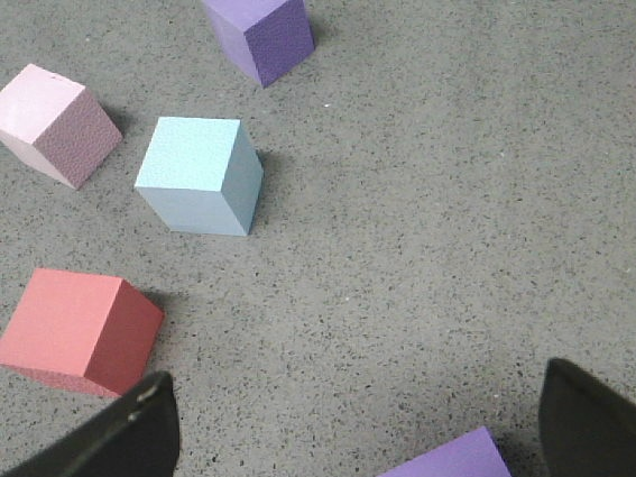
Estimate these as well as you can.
<question>tcp to the purple cube at column 263, row 34 along the approach axis, how far
In centimetres, please.</question>
<answer>37.3 centimetres</answer>
<question>What lateral offset do the fingertips have to make up to be aligned with the block at column 56, row 128, in centimetres?</question>
<answer>left 22.3 centimetres</answer>
<question>Please estimate how far the block at column 56, row 128 lies ahead of the gripper tips along its pointing axis. In centimetres, please.</question>
<answer>31.3 centimetres</answer>
<question>The purple cube at column 263, row 34: left or right of the hand?</question>
<answer>left</answer>
